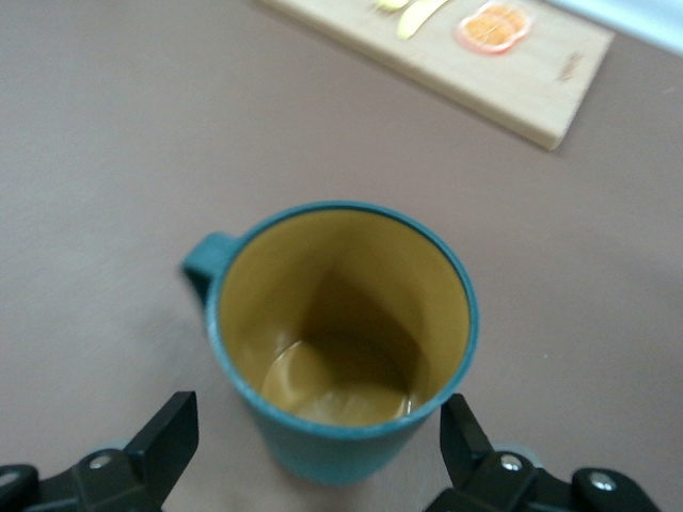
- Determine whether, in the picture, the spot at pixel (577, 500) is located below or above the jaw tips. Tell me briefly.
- In the picture, the spot at pixel (577, 500) is below the jaw tips.
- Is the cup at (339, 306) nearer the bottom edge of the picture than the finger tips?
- No.
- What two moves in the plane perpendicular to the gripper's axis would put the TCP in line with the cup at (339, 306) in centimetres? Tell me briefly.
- Roughly 0.8 centimeters to the right and 3.8 centimeters up.
